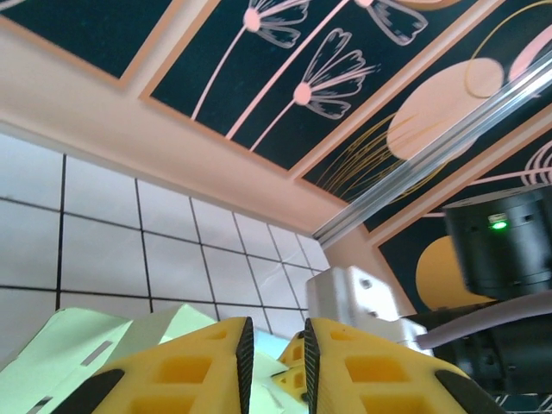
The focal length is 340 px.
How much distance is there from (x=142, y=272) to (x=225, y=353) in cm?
38.3

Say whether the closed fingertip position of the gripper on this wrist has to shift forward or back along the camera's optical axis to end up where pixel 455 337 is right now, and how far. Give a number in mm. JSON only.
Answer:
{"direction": "forward", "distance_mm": 56}

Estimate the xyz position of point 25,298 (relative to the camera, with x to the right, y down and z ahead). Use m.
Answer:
(-0.227, 0.082, 0.307)

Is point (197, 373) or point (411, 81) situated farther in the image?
point (411, 81)

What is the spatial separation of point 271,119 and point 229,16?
17.9cm

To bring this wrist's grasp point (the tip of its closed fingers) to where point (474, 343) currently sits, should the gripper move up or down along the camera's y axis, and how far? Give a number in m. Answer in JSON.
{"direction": "down", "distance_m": 0.049}

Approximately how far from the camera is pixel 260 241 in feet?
2.18

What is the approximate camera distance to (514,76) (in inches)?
27.25

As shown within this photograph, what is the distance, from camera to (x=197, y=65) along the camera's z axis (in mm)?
455

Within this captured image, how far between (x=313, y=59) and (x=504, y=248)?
40.0 cm

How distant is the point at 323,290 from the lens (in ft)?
0.65

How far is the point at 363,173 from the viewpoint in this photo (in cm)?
77.9

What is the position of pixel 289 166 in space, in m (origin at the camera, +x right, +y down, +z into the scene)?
(0.029, -0.084, 0.673)

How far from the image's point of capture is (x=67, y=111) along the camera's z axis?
440 mm

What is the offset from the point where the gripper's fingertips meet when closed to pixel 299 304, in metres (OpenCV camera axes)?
(0.045, 0.142, 0.535)

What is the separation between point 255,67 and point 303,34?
79 millimetres

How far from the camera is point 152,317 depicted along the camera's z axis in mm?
182

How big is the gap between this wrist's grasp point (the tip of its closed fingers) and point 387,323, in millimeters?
95

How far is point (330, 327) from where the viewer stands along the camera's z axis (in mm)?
83

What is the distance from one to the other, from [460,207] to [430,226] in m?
0.59

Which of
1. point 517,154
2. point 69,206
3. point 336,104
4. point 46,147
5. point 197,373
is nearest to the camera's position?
point 197,373

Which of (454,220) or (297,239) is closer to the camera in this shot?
(454,220)

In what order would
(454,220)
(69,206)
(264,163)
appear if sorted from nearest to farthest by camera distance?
(454,220), (69,206), (264,163)

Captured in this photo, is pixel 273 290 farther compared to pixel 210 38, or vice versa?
pixel 273 290

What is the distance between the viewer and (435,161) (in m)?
0.78

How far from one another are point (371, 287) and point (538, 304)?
8.5 centimetres

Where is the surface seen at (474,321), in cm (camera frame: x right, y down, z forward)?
(8.5, 4.7, 14.3)
